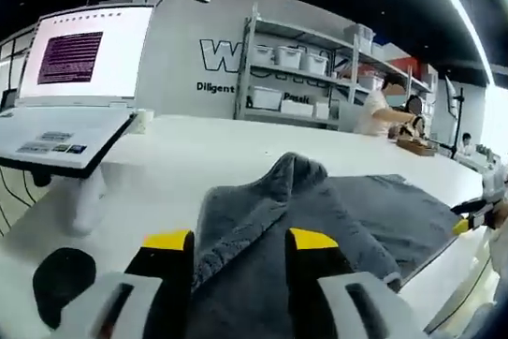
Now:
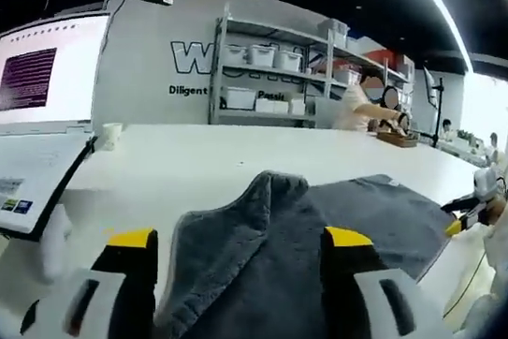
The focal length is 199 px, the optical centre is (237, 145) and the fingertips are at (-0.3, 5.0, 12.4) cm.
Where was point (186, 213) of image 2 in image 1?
[215, 187]
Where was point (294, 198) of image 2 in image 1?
[313, 182]
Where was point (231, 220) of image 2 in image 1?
[255, 195]
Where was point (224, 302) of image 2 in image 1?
[247, 255]
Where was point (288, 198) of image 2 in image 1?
[308, 181]
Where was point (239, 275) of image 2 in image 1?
[262, 236]
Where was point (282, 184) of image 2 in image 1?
[303, 167]
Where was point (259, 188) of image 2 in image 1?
[283, 166]
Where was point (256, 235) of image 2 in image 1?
[278, 206]
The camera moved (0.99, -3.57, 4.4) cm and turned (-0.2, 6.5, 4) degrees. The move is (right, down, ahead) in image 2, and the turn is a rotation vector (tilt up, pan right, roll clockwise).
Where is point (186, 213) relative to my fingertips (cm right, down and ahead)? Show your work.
Match in image 1: (215, 187)
Lens distortion: too large to triangulate
Depth ≈ 32.0 cm
Right of the camera ≈ -8.9 cm
Down from the camera ≈ 11.8 cm
From the fingertips = (right, down, depth) − fingertips = (-8.9, 11.8, 32.0) − (-0.3, 5.0, 12.4) = (-8.6, 6.8, 19.6) cm
If I closed now, would that point be between the fingertips? no
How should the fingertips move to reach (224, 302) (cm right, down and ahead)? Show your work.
Match in image 1: (247, 255)
Lens distortion: too large to triangulate
Depth ≈ 16.2 cm
Right of the camera ≈ -1.5 cm
Down from the camera ≈ 16.8 cm
From the fingertips = (right, down, depth) − fingertips = (-1.5, 16.8, 16.2) − (-0.3, 5.0, 12.4) = (-1.2, 11.8, 3.8) cm
If I closed now, would that point be between the fingertips? no
